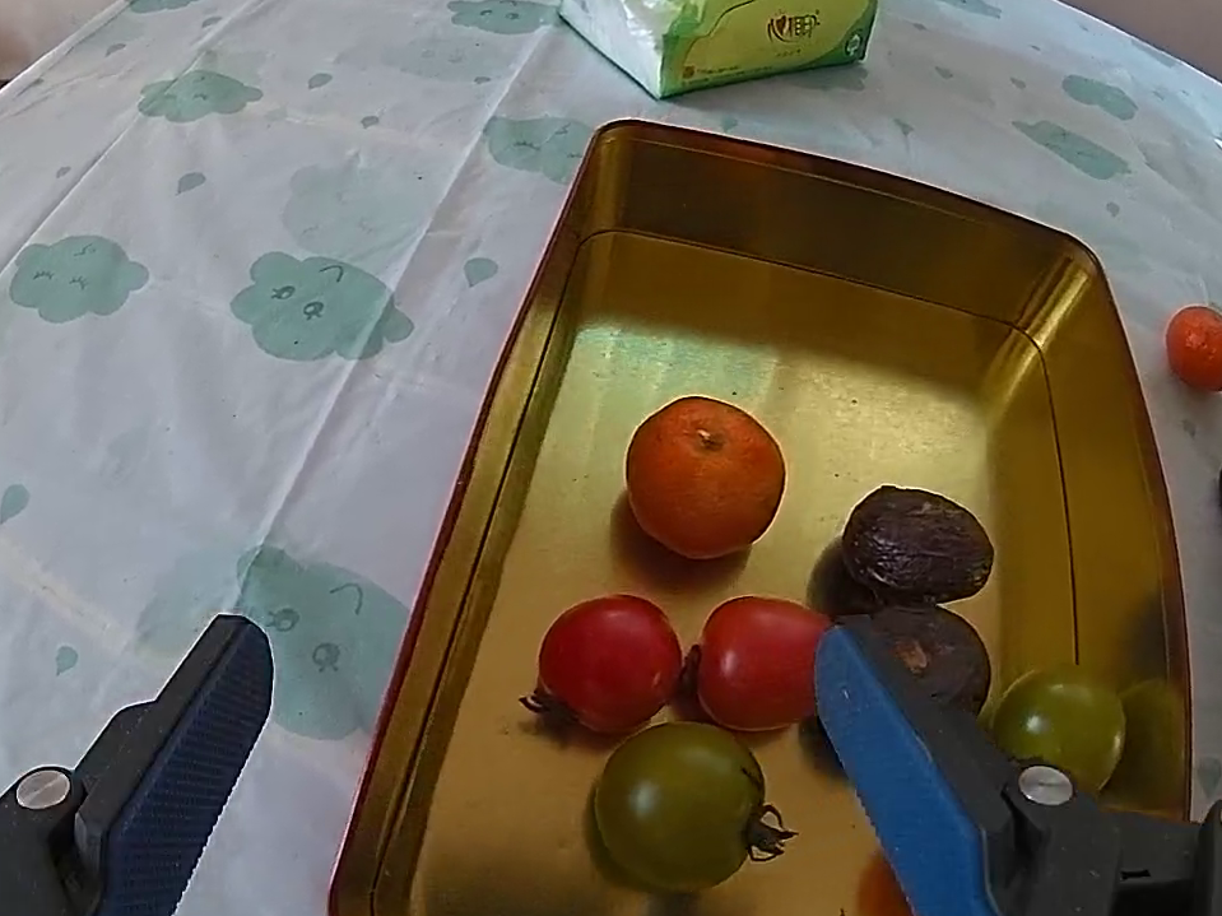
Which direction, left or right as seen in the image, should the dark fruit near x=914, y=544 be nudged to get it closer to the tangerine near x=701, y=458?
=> left
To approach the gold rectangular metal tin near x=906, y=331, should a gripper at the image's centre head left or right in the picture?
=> right
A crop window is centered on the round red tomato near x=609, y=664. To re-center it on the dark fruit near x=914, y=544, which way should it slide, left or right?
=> right
